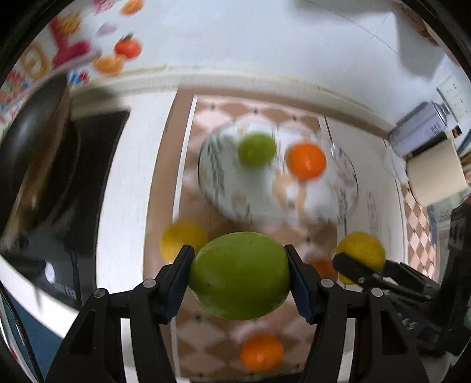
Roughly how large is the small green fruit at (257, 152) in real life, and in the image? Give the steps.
Real size ≈ 5.2 cm
Edge pixels: (257, 131), (257, 168)
Apparent size = 168 - 131 = 37 px
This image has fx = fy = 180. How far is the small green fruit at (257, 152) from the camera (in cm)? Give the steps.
Depth = focal length × real size / apparent size = 180 × 5.2 / 37 = 25.3 cm
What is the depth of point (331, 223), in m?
0.28
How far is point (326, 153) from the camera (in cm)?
30.0
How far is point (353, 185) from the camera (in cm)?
27.7
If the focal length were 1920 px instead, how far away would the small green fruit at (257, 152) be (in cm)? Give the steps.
Depth = focal length × real size / apparent size = 1920 × 5.2 / 37 = 269.8 cm
